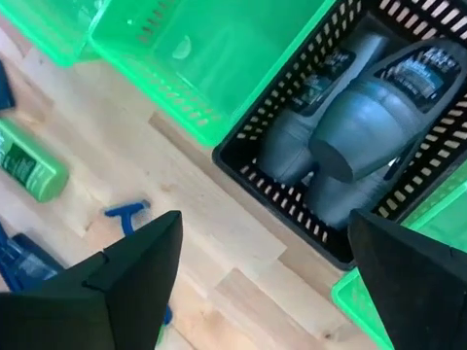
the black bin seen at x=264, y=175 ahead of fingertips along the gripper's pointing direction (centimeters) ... 10
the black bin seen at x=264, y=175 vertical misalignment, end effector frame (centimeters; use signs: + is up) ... -2
